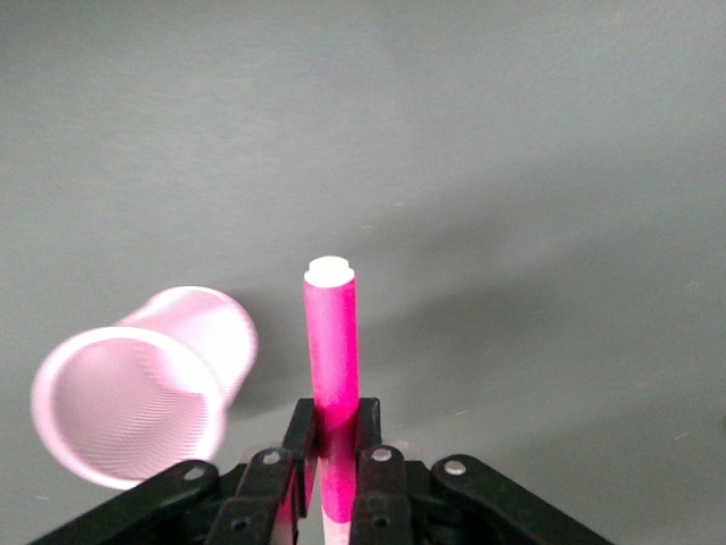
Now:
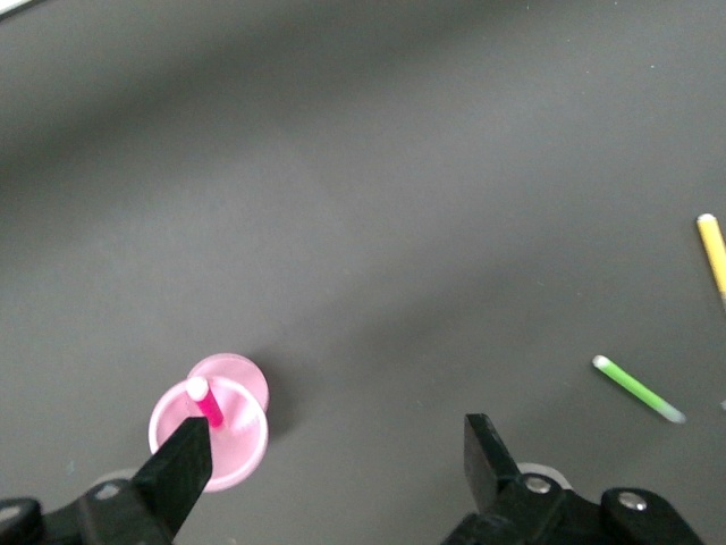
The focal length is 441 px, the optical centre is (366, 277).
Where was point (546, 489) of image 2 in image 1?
on the gripper
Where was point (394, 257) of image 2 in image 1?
[477, 195]
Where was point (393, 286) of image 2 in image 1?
[464, 240]
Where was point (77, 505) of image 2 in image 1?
on the gripper
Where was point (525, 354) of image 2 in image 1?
[633, 381]
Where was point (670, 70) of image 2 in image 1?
out of view
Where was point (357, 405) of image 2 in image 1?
[373, 395]
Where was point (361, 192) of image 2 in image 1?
[450, 80]
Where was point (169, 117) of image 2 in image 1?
out of view
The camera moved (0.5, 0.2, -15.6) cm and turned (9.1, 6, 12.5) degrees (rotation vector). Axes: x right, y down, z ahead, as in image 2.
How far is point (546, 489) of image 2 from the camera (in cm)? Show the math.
In image 1: it moves with the camera, so can't triangulate
Estimated depth ≈ 10.2 cm
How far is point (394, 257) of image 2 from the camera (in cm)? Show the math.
In image 1: (477, 195)
Lens distortion: small
Without the rotation = (477, 195) rotated by (-9.1, -6, -12.5) degrees = (416, 250)
Parallax in x = 416 - 394 = 22 px
Pixels from centre = 416 - 366 = 50 px
Depth = (focal length × move right - pixels from centre × move ahead) / parallax = (441 × 0.5 - 50 × (-15.6)) / 22 = (220.5 - (-780)) / 22 = 1000.5 / 22 = 45.5 cm
